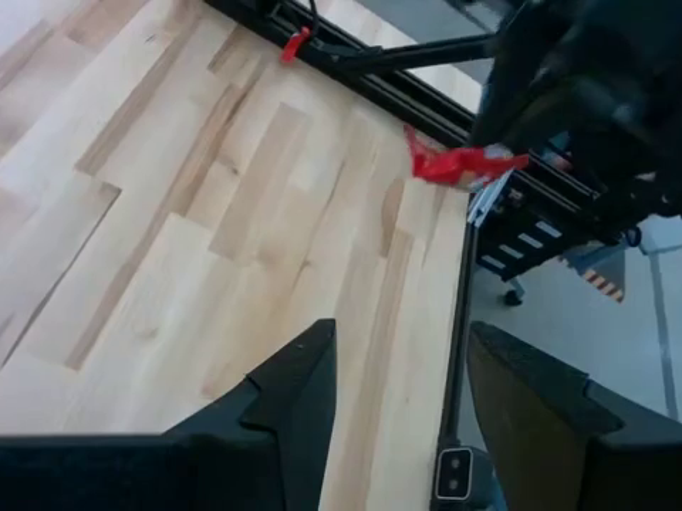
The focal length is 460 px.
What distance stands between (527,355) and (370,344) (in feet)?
1.256

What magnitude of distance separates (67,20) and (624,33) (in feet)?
1.621

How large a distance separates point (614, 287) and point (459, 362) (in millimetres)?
2087

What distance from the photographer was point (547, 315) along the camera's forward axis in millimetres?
1879

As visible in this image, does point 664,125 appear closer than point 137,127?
Yes

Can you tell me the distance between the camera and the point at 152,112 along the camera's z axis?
0.463 metres

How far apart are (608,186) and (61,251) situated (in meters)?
0.733

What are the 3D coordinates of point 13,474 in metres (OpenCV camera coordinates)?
(-0.025, 0.017, 0.036)

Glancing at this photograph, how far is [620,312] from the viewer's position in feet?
6.982

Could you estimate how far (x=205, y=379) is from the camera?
14.98 inches

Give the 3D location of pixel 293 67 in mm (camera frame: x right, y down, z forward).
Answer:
(-58, -234, 577)

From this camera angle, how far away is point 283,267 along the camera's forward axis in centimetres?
45.5

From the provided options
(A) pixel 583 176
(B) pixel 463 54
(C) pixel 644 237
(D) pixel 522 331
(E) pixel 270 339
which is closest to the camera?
(E) pixel 270 339

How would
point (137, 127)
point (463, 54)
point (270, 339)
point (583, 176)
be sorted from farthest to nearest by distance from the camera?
point (583, 176), point (463, 54), point (137, 127), point (270, 339)

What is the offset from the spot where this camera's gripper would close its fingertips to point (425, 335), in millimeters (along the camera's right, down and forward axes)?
(77, 67, 385)

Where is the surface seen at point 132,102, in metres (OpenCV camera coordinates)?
(-0.203, -0.149, 0.459)

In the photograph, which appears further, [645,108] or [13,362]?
[13,362]

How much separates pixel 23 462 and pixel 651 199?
0.800 m

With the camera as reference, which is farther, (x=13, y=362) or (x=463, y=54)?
(x=463, y=54)

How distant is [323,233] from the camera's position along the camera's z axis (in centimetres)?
49.2

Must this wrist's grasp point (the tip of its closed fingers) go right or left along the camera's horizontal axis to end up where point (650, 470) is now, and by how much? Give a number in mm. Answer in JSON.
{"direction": "right", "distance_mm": 18}

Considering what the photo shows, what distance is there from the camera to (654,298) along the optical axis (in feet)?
7.590

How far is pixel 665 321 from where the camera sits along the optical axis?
2.272 meters

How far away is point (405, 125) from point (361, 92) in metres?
0.074

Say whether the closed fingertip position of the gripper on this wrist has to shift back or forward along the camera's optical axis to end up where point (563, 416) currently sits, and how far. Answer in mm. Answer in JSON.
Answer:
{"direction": "back", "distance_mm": 46}

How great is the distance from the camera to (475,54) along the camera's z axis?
52.7 centimetres

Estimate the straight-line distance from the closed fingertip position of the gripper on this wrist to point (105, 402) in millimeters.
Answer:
314
